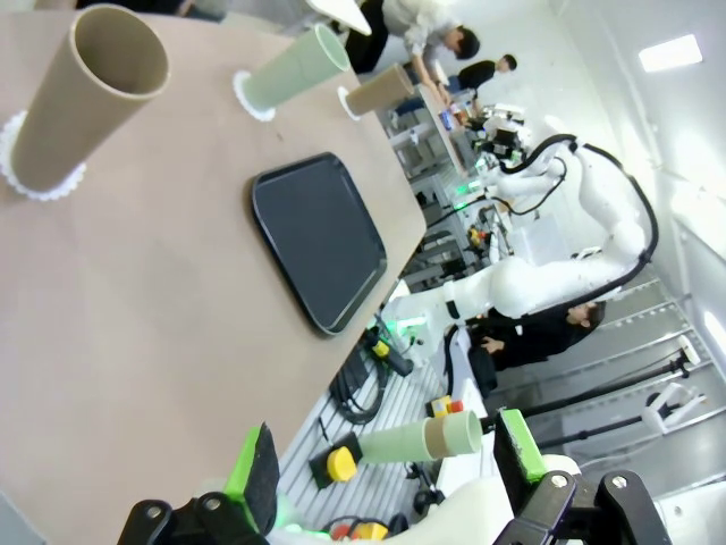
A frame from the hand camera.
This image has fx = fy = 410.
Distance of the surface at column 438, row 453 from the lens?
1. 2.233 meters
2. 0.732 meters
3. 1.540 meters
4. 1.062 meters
2
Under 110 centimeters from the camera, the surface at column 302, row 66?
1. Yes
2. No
1
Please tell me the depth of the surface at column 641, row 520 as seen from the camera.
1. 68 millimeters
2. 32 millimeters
1
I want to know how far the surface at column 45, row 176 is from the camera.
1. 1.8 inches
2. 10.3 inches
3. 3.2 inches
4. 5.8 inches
2
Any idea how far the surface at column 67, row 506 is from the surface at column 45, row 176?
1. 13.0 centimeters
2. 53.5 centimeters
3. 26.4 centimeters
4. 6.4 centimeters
3
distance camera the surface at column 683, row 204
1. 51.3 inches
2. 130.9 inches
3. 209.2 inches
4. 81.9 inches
2
